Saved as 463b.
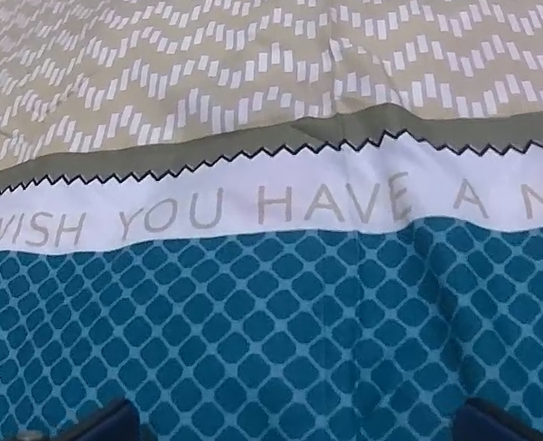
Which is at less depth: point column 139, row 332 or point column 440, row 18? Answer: Point column 139, row 332
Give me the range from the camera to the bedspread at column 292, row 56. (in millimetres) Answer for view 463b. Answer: Approx. 259 mm
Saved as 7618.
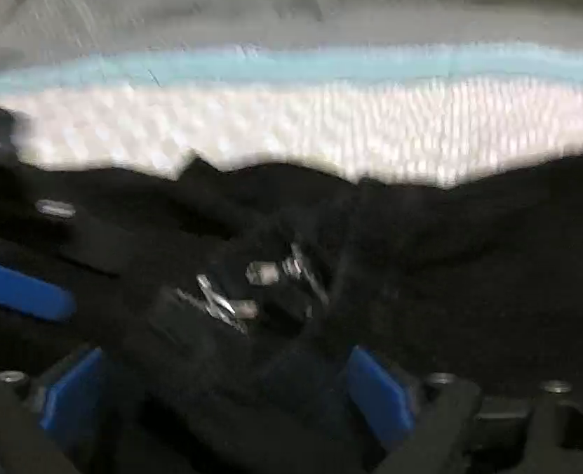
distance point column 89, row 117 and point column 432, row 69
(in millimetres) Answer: Approx. 408 mm
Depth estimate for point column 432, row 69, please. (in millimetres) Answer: Approx. 540 mm
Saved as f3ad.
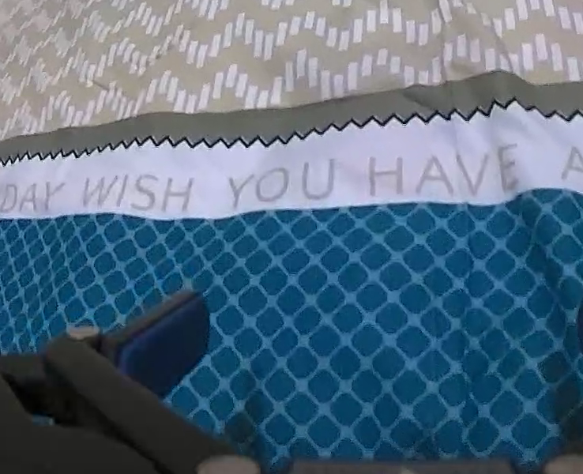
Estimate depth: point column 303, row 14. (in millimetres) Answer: Approx. 305 mm
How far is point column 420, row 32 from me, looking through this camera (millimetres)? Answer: Approx. 270 mm
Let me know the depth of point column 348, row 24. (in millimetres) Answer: Approx. 289 mm
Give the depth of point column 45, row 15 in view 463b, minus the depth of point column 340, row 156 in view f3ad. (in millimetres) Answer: 115 mm
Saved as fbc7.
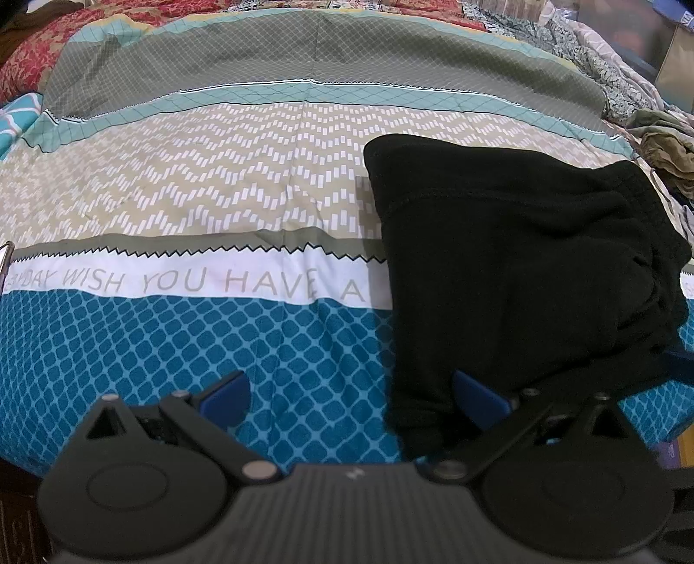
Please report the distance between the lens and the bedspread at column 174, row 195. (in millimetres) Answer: Approx. 243 mm
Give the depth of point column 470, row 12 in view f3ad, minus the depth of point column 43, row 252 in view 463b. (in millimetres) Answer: 35 mm
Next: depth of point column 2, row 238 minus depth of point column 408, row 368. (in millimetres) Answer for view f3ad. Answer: Approx. 105 mm
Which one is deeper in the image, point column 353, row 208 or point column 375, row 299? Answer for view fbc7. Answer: Point column 353, row 208
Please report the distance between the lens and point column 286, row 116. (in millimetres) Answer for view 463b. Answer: Approx. 236 mm
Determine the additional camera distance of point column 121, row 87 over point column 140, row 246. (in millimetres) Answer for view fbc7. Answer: Approx. 204 mm
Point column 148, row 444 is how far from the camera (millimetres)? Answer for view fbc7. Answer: Approx. 60 mm
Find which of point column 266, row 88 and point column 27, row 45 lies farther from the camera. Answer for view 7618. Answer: Point column 27, row 45
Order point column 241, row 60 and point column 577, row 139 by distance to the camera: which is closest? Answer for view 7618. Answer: Point column 577, row 139
